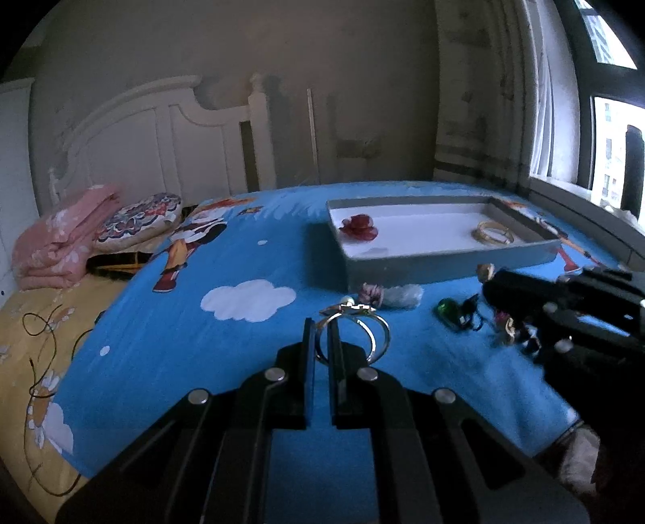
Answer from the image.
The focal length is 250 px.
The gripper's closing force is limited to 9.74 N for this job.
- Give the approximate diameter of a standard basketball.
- A standard men's basketball is about 24 cm in diameter.
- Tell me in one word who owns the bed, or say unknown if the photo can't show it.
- Unknown
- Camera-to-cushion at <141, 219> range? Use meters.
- 0.607 m
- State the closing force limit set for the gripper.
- The closing force limit is 9.74 N.
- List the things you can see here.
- There is a bed with a white headboard, a blue cartoon sheet, folded pink bedding, a patterned pillow, a shallow tray, several rings and small trinkets, a black cable, a curtain, a window and black gripper jaws.
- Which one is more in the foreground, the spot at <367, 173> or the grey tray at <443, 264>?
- the grey tray at <443, 264>
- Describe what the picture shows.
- A black gripper reaches over a bed with a blue cartoon sheet, where rings and small trinkets lie around and inside a shallow grey tray near a window.
